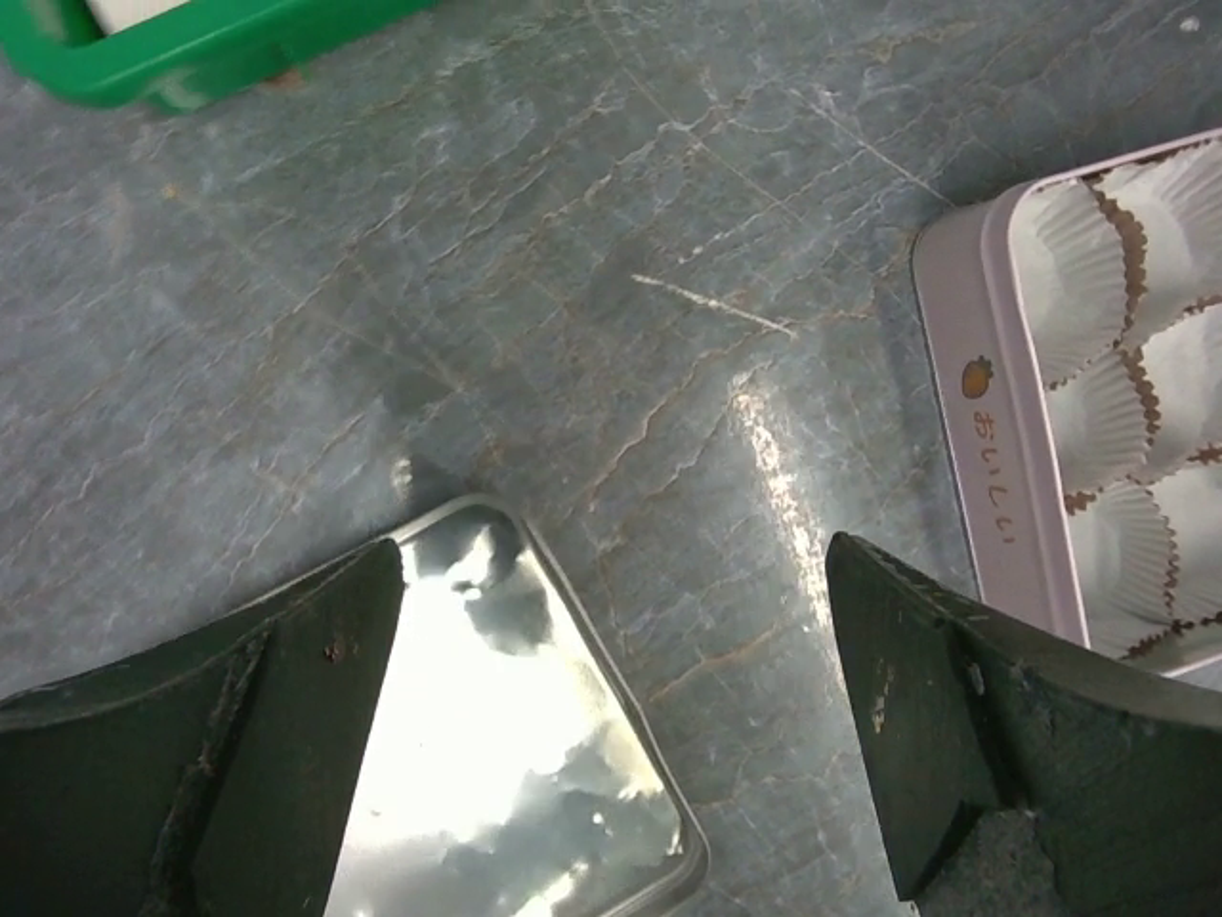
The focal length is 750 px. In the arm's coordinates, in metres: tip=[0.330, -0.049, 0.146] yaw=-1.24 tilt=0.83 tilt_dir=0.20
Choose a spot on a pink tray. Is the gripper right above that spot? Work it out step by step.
Pink tray: at (995, 419)
Spot straight below the gripper: (568, 491)
Gap right in the image ~ 0.153 m
Gap up in the image ~ 0.027 m
Image right, in the arm's axes = (cos(yaw), sin(yaw)) = (cos(-1.24), sin(-1.24)) = (0.325, -0.946)
Image up, in the arm's axes = (-sin(yaw), cos(yaw)) = (0.946, 0.325)
Move = gap right * image right + gap up * image up = 0.153 * (0.325, -0.946) + 0.027 * (0.946, 0.325) = (0.075, -0.136) m
Goal = tip + move = (0.330, -0.049) + (0.075, -0.136) = (0.405, -0.185) m
Length of the move = sqrt(0.075**2 + (-0.136)**2) = 0.155 m
Lined up (within 0.02 m)? 0.155 >= 0.02, so no
